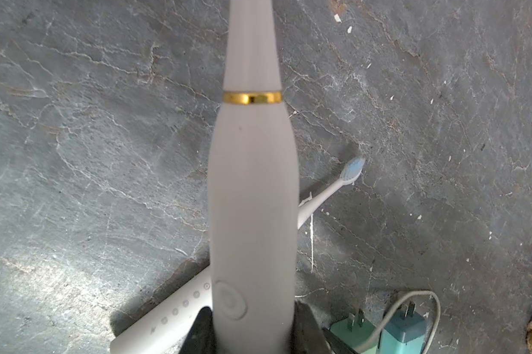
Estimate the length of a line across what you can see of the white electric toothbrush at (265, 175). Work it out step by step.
Actual size ≈ 2.2 cm
Opposite edges: (207, 175), (298, 175)
Size in the image = 298 - 207 = 91 px
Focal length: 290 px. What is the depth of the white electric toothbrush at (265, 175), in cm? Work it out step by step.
Depth = focal length · actual size / size in the image = 290 · 2.2 / 91 = 7.0 cm
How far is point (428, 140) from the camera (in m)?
0.291
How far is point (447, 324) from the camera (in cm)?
38.2
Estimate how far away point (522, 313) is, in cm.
49.9
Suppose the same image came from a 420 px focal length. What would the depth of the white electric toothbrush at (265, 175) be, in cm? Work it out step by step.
Depth = focal length · actual size / size in the image = 420 · 2.2 / 91 = 10.2 cm
